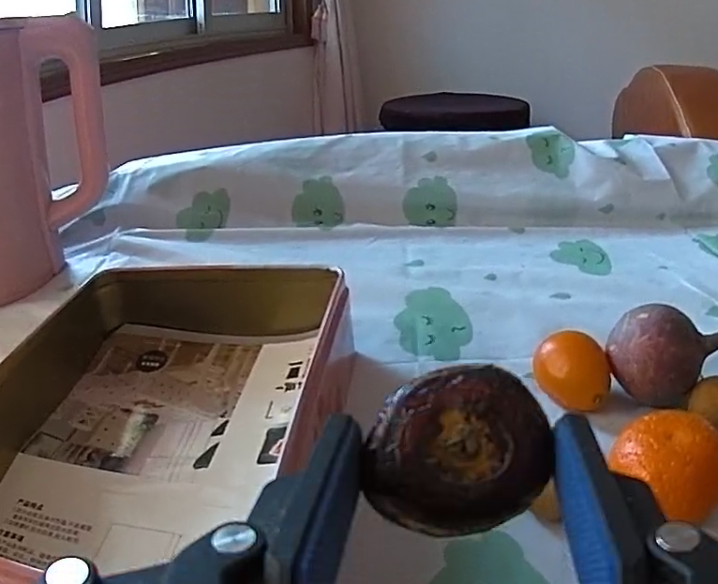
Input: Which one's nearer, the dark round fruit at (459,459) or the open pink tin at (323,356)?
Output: the dark round fruit
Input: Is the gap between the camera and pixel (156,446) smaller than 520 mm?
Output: yes
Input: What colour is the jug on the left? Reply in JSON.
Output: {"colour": "pink"}
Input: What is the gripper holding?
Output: A dark, round fruit-like object
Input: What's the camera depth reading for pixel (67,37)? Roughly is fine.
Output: approx. 364 mm
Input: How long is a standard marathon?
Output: A standard marathon is about 42.2 kilometres long.
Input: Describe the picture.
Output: A gripper holds a dark round object above a table with a cloud-patterned cloth, beside an open metal tin, a pink jug and some fruit.
